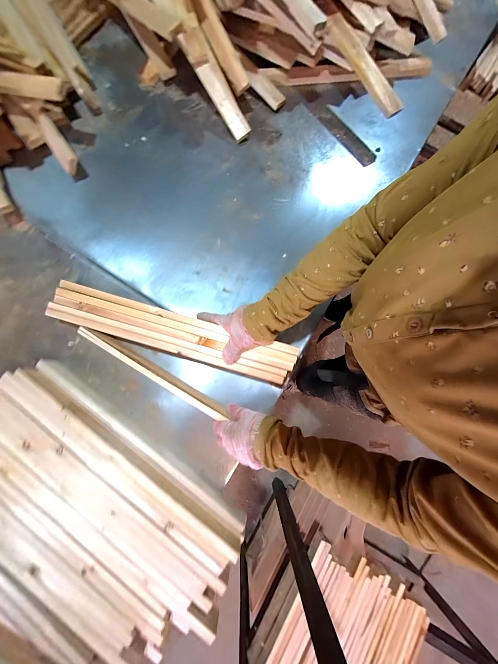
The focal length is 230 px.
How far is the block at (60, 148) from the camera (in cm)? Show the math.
Opposite edges: (37, 115), (77, 172)
True size ≈ 15.5 cm
Size in pixels = √((77 - 37)² + (172 - 115)²) = 70 px
Distance = focal length · true size / size in pixels = 230 · 15.5 / 70 = 50.9 cm
